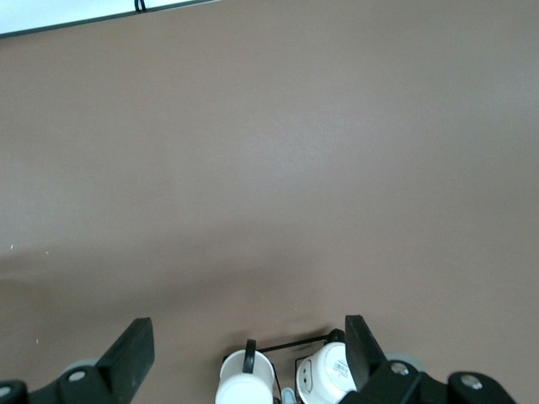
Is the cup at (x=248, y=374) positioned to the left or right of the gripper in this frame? left
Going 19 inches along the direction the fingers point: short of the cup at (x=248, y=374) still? nope
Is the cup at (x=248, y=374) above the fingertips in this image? nope
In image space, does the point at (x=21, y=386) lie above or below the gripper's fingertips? below
